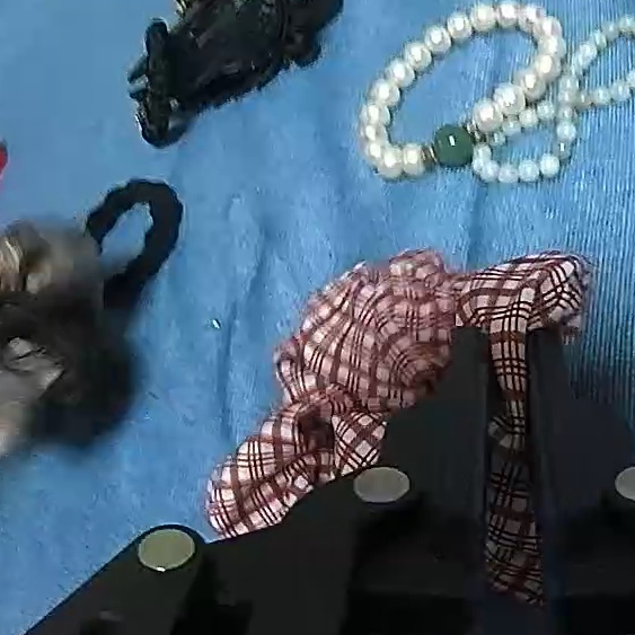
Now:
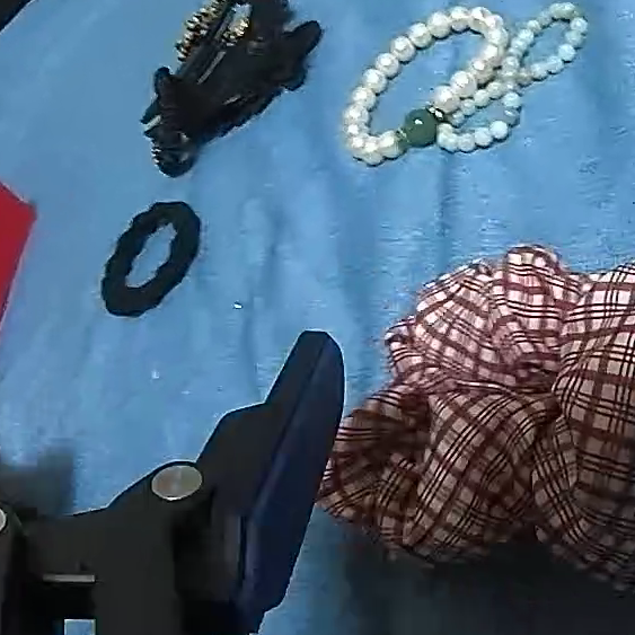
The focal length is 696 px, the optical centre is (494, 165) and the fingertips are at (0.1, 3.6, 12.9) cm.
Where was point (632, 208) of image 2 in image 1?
out of view
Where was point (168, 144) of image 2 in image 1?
[155, 113]
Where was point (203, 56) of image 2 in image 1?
[204, 14]
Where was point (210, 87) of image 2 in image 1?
[208, 50]
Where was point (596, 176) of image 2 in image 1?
out of view
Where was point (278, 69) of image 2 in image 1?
[287, 39]
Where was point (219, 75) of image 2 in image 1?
[220, 36]
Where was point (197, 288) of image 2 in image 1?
[171, 291]
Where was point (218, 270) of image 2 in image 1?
[196, 275]
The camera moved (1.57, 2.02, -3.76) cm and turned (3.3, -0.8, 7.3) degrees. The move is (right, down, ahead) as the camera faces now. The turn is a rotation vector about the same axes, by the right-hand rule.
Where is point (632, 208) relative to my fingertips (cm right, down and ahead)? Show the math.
Match in image 1: out of view, so can't triangulate
Depth by eye: about 18.3 cm
Right of the camera = (x - centre x) * depth / focal length = (632 - 494) * 18.3 / 696 = 3.6 cm
Down from the camera = (y - centre y) * depth / focal length = (208 - 165) * 18.3 / 696 = 1.1 cm
From the fingertips = (right, down, depth) - fingertips = (3.6, 1.1, 18.3) - (0.1, 3.6, 12.9) = (3.5, -2.5, 5.4) cm
Between the fingers? no
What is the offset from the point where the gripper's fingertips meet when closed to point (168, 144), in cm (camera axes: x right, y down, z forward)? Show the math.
Match in image 1: (155, 113)
Lens distortion: large, but it mostly cancels out here
With the camera's turn undone = (155, 113) rotated by (-3.3, 0.8, -7.3) degrees = (166, 196)
Parallax in y = 196 - 144 = 52 px
Pixels from centre = 196 - 165 = 31 px
Depth = (focal length * move down - pixels from centre * move ahead) / parallax = (696 * 2.02 - 31 * (-3.76)) / 52 = (1405.92 - (-116.56)) / 52 = 1522.48 / 52 = 29.3 cm
Right of the camera: about -14.8 cm
Down from the camera: about -1.0 cm
From the fingertips = (right, down, depth) - fingertips = (-14.8, -1.0, 29.3) - (0.1, 3.6, 12.9) = (-14.9, -4.6, 16.4) cm
Between the fingers? no
